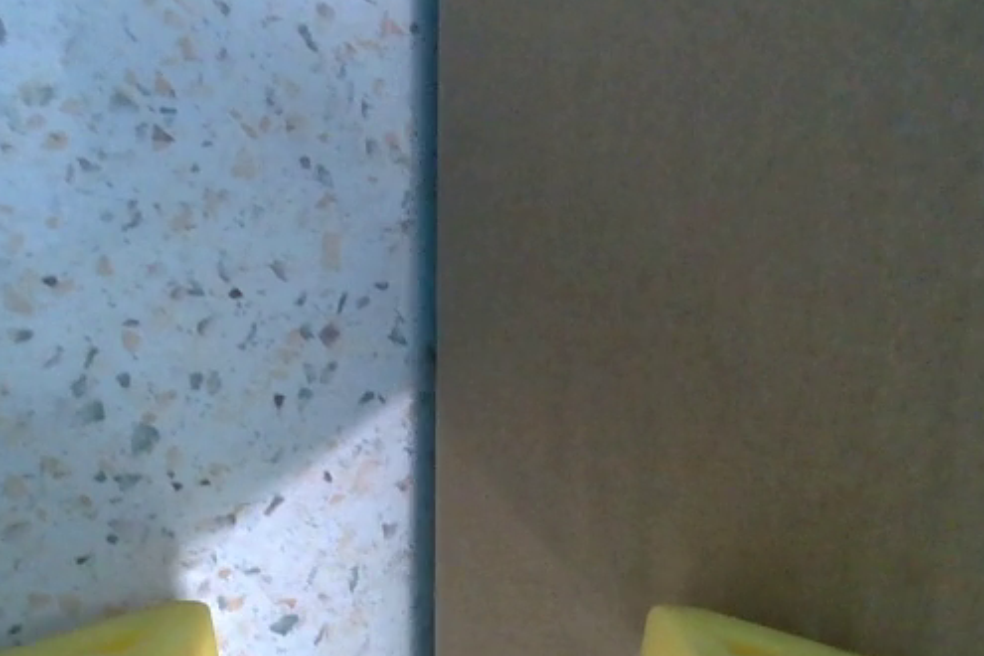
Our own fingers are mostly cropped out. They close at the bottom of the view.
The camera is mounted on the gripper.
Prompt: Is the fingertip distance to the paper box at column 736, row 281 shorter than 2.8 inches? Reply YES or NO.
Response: YES

